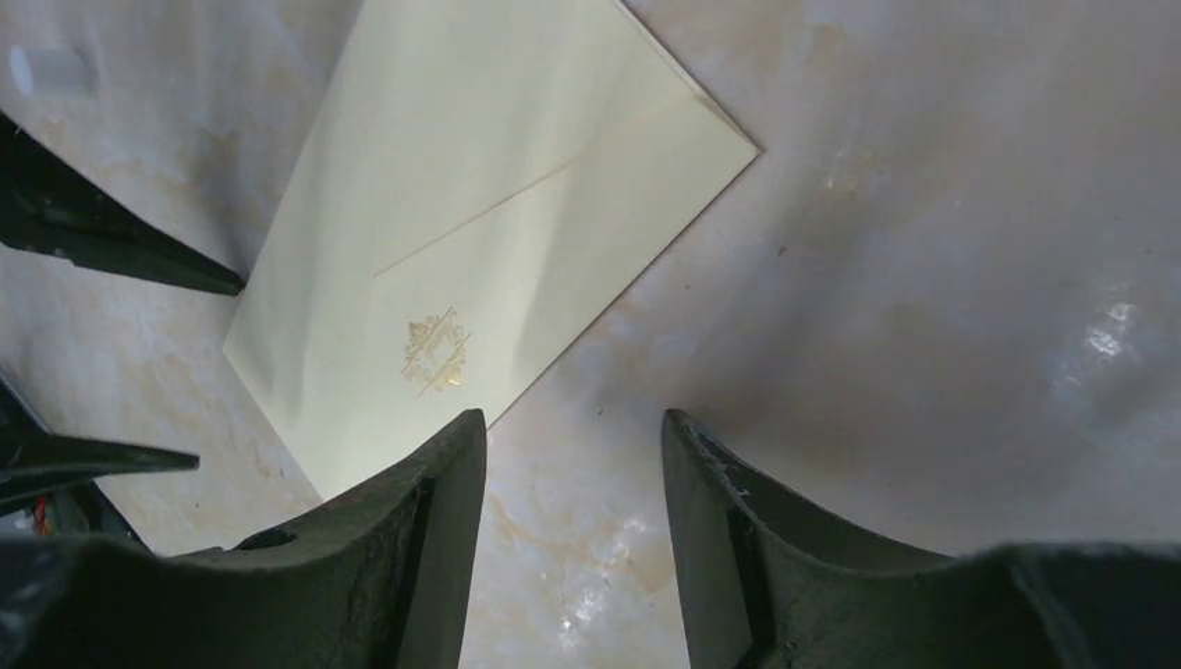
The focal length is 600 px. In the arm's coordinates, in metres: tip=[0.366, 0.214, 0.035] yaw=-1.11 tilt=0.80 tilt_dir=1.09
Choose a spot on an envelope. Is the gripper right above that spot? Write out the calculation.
Envelope: pixel (522, 149)
Going straight down, the gripper lands at: (603, 404)
Gap right in the image ≈ -0.023 m
Gap up in the image ≈ 0.065 m
Image right, in the arm's axes = (cos(yaw), sin(yaw)) = (cos(-1.11), sin(-1.11)) = (0.445, -0.896)
Image up, in the arm's axes = (-sin(yaw), cos(yaw)) = (0.896, 0.445)
Move = gap right × image right + gap up × image up = -0.023 × (0.445, -0.896) + 0.065 × (0.896, 0.445) = (0.048, 0.050) m
Target = tip + move = (0.366, 0.214) + (0.048, 0.050) = (0.414, 0.264) m
Distance to move = √(0.048² + 0.050²) = 0.069 m
Lined up (within 0.02 m)? 0.069 ≥ 0.02, so no
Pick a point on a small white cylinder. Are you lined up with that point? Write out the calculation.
Small white cylinder: pixel (50, 73)
Going straight down, the gripper lands at: (603, 404)
Gap right in the image ≈ -0.265 m
Gap up in the image ≈ 0.103 m
Image right, in the arm's axes = (cos(yaw), sin(yaw)) = (cos(-1.11), sin(-1.11)) = (0.445, -0.896)
Image up, in the arm's axes = (-sin(yaw), cos(yaw)) = (0.896, 0.445)
Move = gap right × image right + gap up × image up = -0.265 × (0.445, -0.896) + 0.103 × (0.896, 0.445) = (-0.026, 0.283) m
Target = tip + move = (0.366, 0.214) + (-0.026, 0.283) = (0.340, 0.497) m
Distance to move = √((-0.026)² + 0.283²) = 0.284 m
Lined up (within 0.02 m)? 0.284 ≥ 0.02, so no
